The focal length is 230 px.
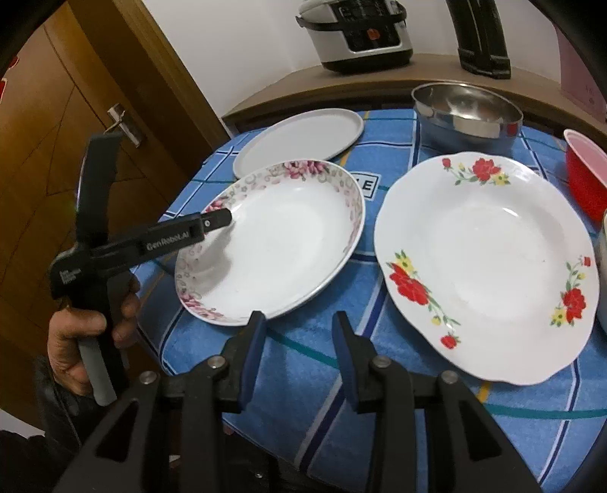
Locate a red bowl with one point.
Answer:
[586,171]

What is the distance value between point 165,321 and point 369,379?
0.663ft

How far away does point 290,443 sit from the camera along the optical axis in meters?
0.103

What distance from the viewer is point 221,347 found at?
0.525ft

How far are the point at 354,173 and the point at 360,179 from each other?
0.039 ft

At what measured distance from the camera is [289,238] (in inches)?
7.55

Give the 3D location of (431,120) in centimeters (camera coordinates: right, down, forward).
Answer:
(12.3, -12.6, 15.7)

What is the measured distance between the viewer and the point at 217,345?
0.162 metres

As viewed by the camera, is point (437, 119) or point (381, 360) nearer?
point (381, 360)

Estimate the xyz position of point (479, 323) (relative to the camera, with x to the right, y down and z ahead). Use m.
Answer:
(0.101, 0.035, 0.095)

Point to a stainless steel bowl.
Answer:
[467,114]

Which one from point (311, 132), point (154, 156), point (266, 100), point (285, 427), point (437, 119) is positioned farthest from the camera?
point (154, 156)

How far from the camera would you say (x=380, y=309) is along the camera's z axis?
13.3 centimetres

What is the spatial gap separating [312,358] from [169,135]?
637 mm

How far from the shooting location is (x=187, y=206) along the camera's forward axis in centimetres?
32.6

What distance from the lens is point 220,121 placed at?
476 millimetres

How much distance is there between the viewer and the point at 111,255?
10.7 centimetres

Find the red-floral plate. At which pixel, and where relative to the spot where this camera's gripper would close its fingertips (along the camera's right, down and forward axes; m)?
[489,262], offset (0.127, -0.035, -0.015)

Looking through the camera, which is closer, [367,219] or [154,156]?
[367,219]

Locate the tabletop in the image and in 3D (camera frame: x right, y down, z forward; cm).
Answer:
(304,379), at (0.5, 7.2, 12.5)

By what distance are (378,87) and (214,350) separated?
16.34 inches
